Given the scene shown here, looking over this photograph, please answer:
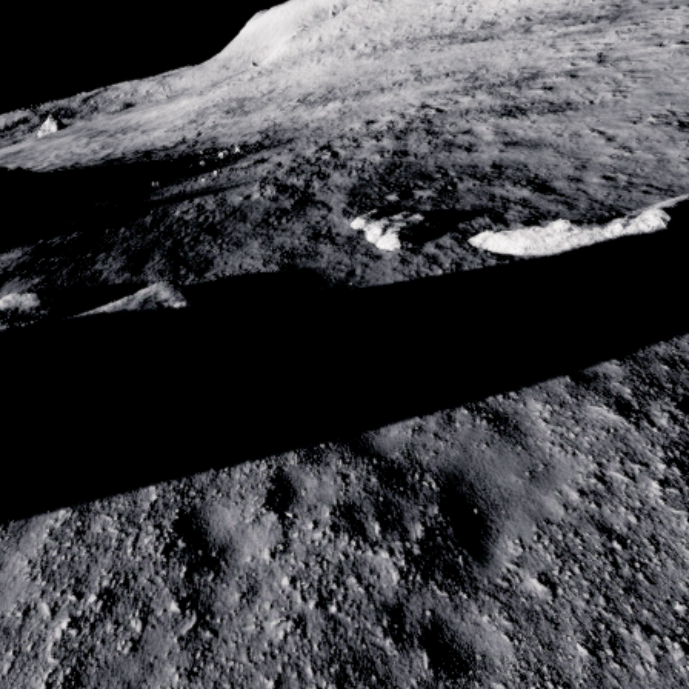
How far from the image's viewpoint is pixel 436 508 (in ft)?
16.3

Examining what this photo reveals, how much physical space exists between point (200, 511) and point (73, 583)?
141 centimetres

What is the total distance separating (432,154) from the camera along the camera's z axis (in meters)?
18.5

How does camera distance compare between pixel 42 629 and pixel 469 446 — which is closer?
pixel 42 629

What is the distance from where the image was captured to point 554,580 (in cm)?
418

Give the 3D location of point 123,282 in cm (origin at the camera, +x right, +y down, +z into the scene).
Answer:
(-535, -147, 1177)

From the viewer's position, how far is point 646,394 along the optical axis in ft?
20.0

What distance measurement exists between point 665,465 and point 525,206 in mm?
8606

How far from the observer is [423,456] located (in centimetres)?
561

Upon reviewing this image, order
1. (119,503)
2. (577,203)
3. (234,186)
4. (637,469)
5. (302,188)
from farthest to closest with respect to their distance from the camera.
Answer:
(234,186) > (302,188) > (577,203) > (119,503) > (637,469)

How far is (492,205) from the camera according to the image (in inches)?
506

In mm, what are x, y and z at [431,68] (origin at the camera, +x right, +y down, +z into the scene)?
(6299, -20308, 39204)

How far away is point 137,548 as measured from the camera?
4.90 metres

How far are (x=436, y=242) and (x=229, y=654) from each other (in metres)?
9.25

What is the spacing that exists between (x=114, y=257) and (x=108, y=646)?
454 inches

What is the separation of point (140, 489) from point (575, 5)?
54.0m

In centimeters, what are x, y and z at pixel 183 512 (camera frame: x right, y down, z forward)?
(-181, 189, 526)

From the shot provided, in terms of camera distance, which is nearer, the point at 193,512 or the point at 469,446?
the point at 193,512

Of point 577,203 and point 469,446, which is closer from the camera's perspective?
point 469,446

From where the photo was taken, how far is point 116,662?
153 inches

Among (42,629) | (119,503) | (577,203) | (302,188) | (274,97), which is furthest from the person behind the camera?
(274,97)

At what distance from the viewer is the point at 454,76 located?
112 feet

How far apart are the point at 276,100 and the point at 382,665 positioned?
54024mm
